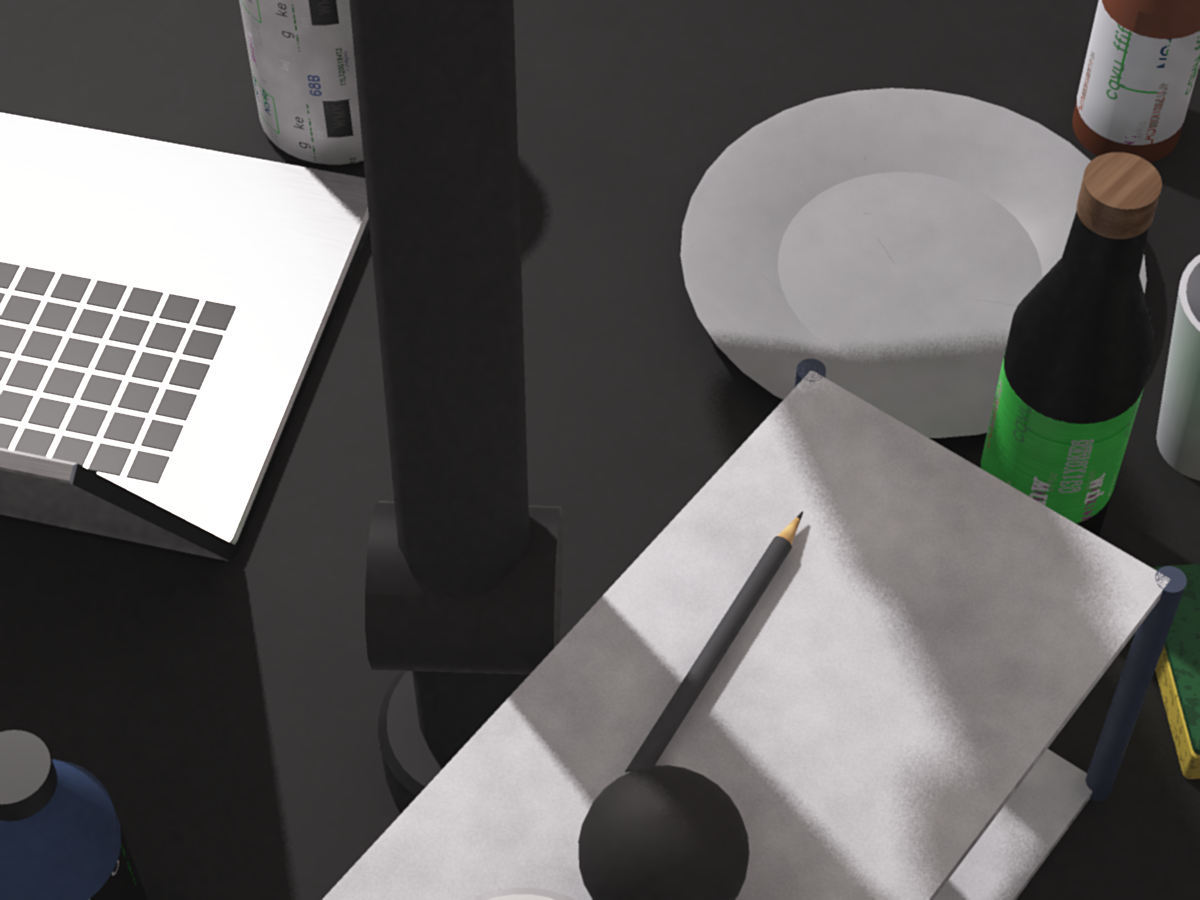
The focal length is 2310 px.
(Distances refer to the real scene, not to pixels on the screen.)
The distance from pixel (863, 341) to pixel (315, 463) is 10.8 inches.
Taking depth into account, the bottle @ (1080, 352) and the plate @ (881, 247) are 9.8 inches apart.
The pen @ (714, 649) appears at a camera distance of 32.9 inches.
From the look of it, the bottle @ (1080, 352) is 37.0 inches from the camera.
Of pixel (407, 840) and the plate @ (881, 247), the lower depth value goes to pixel (407, 840).
